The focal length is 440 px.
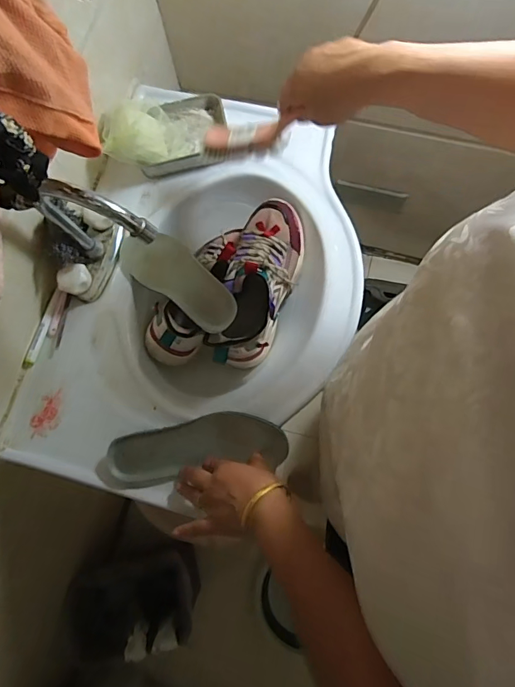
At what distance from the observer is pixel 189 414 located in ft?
1.917

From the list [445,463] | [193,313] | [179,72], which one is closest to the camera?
[445,463]

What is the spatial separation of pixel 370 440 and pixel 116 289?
1.514 feet

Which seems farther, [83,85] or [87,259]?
[87,259]

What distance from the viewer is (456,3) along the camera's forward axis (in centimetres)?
57.0

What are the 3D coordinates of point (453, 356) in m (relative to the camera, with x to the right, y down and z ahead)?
(0.094, 0.005, 0.210)

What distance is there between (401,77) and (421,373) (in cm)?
24.8

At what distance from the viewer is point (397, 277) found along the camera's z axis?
1319 mm

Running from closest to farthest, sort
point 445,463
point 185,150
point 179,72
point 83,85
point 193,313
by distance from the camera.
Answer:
point 445,463
point 83,85
point 193,313
point 185,150
point 179,72

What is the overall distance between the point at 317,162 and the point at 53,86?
0.388 m

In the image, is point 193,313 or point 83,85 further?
point 193,313

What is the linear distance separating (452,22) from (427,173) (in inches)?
14.72

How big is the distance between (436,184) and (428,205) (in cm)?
5.4

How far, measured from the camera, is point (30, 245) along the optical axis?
54.4cm

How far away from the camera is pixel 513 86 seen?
0.314 meters

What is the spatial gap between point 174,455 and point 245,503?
0.478 ft

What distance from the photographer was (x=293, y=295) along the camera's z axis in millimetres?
639

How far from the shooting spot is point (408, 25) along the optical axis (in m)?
0.620

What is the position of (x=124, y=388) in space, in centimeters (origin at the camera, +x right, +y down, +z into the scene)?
(-18.0, 5.8, 59.5)

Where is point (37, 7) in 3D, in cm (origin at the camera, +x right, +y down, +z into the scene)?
(-16.4, -25.1, 30.9)

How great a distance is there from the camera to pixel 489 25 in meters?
0.595

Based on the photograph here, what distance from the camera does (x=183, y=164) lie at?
0.643 meters

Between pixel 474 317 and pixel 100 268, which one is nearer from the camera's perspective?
pixel 474 317
